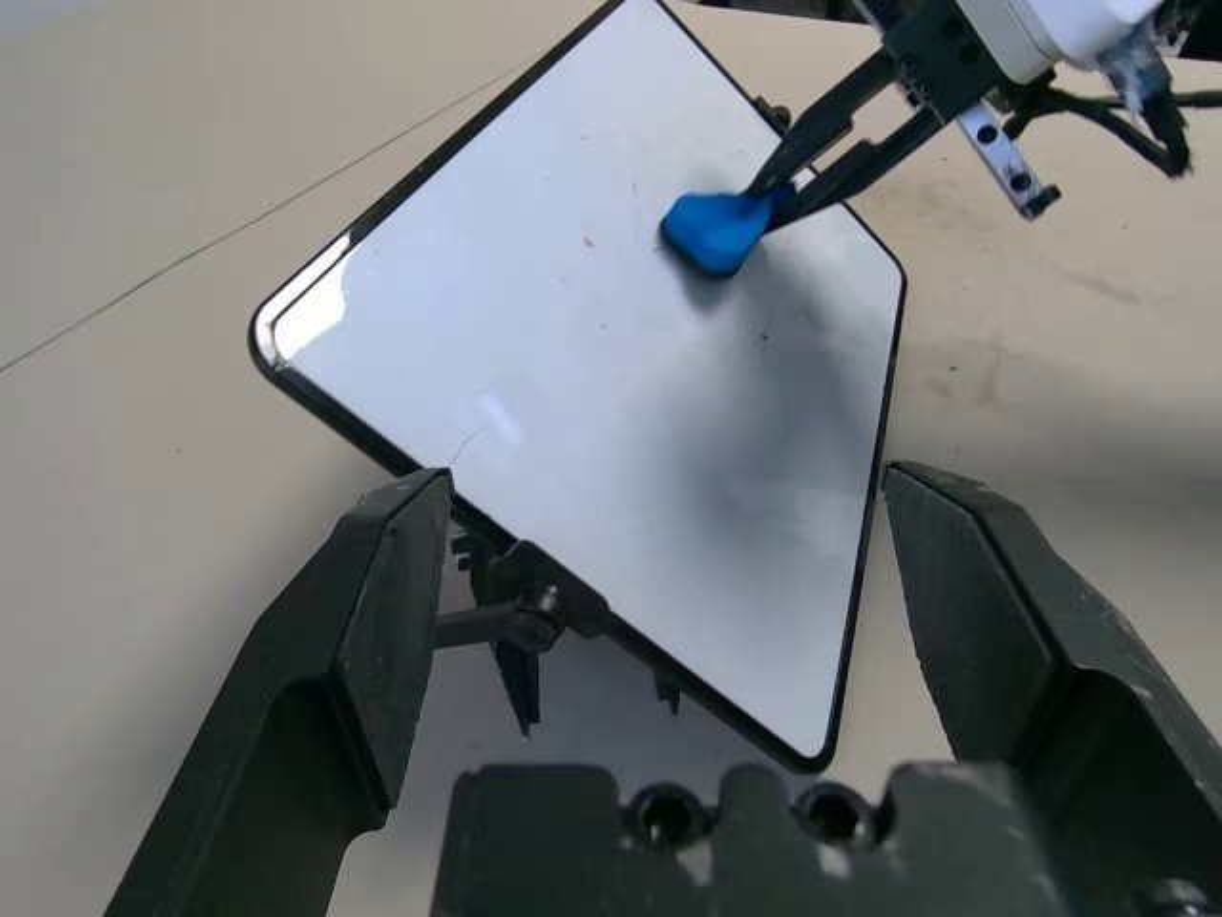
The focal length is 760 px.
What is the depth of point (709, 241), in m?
0.129
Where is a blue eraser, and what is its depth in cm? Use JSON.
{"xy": [715, 230], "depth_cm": 13.1}
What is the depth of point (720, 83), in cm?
16.0
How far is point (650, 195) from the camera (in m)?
0.130
